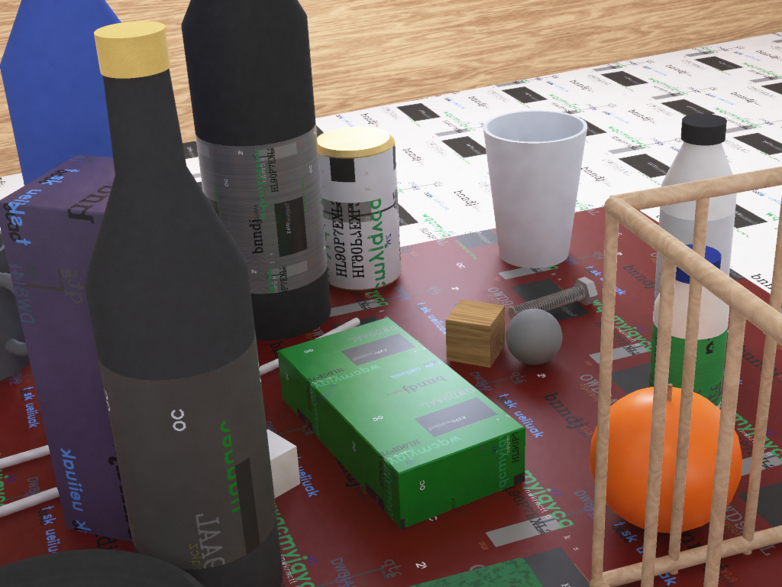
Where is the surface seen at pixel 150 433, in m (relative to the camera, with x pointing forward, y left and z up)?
(0.529, 0.113, -0.066)

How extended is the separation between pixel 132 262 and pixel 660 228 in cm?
22.7

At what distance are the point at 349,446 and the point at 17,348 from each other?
0.912ft

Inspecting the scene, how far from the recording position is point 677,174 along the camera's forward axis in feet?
2.575

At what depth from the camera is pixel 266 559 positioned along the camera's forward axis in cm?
58.6

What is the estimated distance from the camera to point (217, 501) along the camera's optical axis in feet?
1.803

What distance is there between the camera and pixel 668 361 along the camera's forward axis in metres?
0.475

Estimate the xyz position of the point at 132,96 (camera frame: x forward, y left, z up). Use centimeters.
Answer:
(47.9, 11.0, 8.4)

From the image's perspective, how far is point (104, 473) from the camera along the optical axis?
0.630m

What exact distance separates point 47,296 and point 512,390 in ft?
1.080

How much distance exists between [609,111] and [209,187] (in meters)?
2.623

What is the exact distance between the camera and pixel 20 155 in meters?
0.724

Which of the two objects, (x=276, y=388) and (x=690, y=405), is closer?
(x=690, y=405)

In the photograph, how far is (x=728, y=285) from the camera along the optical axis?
41.3cm

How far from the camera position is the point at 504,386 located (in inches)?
30.74

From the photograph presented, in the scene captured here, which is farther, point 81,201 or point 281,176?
point 281,176

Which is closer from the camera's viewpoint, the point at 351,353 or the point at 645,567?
the point at 645,567

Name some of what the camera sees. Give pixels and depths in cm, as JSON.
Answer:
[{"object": "cup", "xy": [534, 183], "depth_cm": 90.4}, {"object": "ball", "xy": [534, 336], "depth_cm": 78.1}]
